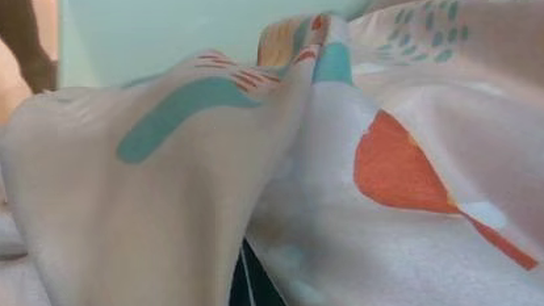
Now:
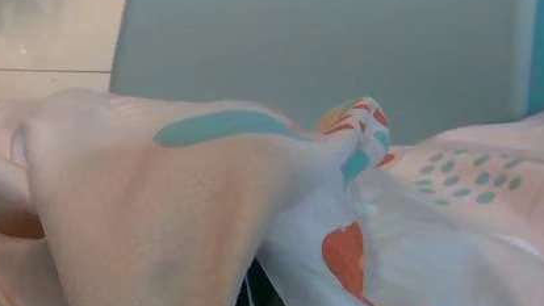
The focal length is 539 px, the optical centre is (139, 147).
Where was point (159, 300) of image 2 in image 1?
moved
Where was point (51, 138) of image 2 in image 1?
moved
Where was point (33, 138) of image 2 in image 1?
moved
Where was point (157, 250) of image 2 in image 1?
moved
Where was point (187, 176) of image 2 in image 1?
moved
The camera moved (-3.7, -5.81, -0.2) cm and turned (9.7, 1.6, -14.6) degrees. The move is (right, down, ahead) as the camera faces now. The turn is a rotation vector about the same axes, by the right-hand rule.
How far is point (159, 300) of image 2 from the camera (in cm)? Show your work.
Same point in image 1: it moved, so can't triangulate
Estimated depth ≈ 6.5 cm
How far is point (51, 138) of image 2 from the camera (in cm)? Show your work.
Same point in image 1: it moved, so can't triangulate
Estimated depth ≈ 11.2 cm
